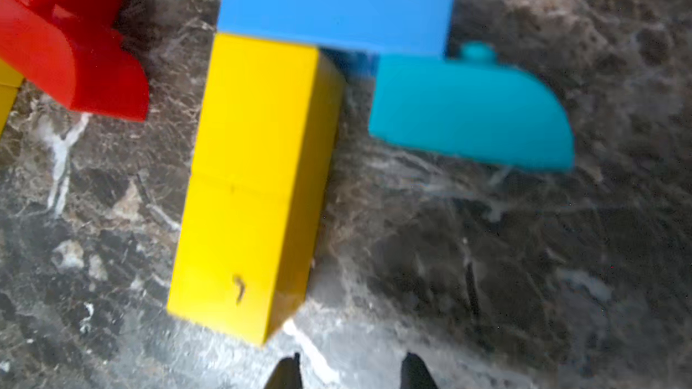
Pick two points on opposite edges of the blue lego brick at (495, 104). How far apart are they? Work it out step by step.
Real size ≈ 4.5 cm
Endpoints: (376, 83), (567, 118)
Apparent size = sqrt((567 - 376)^2 + (118 - 83)^2) = 194 px
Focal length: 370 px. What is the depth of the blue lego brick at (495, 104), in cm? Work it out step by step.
Distance from the camera = focal length * real size / apparent size = 370 * 4.5 / 194 = 8.6 cm
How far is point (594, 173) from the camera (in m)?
0.111
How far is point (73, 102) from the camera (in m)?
0.118
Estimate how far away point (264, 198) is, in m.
0.102
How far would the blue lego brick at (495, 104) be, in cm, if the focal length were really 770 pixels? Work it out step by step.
Distance from the camera = focal length * real size / apparent size = 770 * 4.5 / 194 = 17.9 cm
